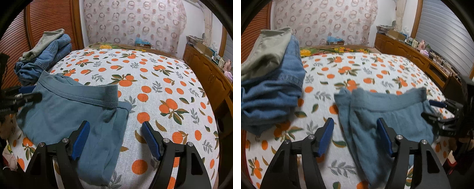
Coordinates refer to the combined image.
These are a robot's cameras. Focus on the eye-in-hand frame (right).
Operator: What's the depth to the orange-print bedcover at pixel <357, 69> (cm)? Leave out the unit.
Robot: 24.6
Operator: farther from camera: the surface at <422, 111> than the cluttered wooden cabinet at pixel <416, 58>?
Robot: No
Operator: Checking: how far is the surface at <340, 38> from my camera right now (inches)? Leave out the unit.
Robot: 61.8
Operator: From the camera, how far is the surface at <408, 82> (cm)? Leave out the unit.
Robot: 24.8
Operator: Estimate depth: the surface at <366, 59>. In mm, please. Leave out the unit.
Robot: 300
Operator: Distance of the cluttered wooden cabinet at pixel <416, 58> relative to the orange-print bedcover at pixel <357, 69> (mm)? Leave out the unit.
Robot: 1357
